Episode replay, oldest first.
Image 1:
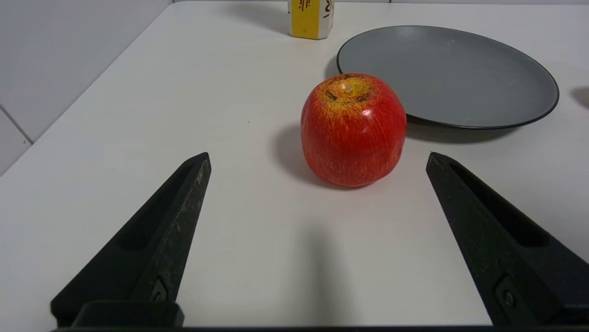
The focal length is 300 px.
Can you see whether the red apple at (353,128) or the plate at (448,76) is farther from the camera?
the plate
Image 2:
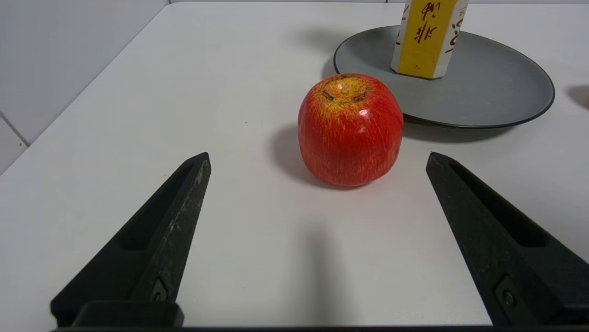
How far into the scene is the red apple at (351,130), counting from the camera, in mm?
187 mm
